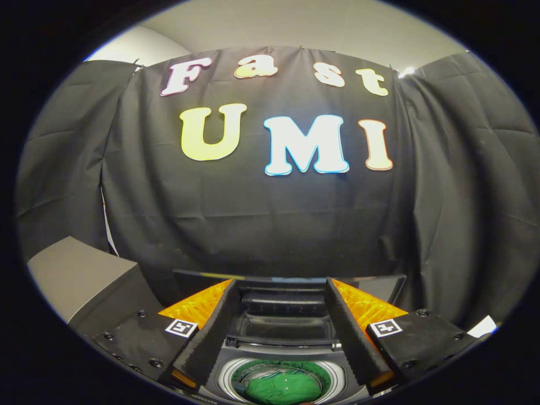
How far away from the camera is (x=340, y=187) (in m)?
0.756

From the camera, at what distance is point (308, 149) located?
75.3 centimetres

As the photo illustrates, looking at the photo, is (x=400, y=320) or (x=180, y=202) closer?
(x=400, y=320)

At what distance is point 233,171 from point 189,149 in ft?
0.842

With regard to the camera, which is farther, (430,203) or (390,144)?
(390,144)

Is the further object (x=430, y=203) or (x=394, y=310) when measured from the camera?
(x=430, y=203)

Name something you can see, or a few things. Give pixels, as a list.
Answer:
- crumpled green cloth garment [284,388]
- grey box [81,276]
- dark top-loading washing machine [282,337]

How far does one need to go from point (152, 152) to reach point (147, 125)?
0.196 meters

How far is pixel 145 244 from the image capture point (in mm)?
770

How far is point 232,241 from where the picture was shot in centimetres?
78.2

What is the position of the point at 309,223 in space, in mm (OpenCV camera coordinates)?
(165, 102, 764)

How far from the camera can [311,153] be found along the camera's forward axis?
75.4 centimetres

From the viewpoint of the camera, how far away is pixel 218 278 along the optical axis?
0.222 meters

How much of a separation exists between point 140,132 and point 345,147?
3.347 ft

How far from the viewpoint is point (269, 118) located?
0.768 m

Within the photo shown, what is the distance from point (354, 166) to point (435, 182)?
1.368ft

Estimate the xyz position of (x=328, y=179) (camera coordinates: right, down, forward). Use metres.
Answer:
(0.249, -0.114, 0.754)

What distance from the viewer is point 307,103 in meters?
0.752
